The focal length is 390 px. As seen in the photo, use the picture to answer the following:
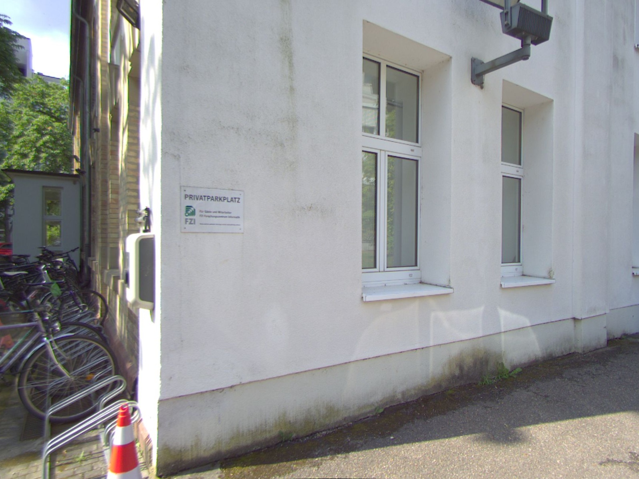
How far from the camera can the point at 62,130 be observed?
30.0 m

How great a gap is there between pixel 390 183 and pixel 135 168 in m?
7.92

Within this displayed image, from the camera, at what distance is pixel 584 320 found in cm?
553

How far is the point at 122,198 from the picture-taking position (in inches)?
448

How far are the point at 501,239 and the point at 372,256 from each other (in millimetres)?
1898

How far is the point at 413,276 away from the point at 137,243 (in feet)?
25.1

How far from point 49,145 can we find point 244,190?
35099 millimetres

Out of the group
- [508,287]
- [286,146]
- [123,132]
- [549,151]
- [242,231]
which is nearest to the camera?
[286,146]

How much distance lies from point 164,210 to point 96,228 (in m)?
10.5

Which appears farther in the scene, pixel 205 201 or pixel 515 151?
pixel 205 201

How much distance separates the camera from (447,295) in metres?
3.81

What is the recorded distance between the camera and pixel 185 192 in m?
5.58

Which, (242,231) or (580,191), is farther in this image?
(580,191)

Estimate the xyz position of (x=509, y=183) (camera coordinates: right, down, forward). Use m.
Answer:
(2.18, -0.62, 4.41)

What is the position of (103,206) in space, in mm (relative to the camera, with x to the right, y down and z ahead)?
(-8344, -1205, 15610)

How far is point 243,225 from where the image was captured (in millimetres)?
3293

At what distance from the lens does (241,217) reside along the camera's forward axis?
3472 mm

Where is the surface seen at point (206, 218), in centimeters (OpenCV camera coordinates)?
(-145, -25, 514)

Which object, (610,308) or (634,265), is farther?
(634,265)

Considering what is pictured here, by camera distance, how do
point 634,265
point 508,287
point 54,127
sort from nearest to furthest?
point 508,287 < point 634,265 < point 54,127

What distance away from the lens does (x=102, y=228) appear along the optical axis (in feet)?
51.3

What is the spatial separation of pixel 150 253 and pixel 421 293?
5.41 m

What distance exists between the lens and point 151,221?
726cm
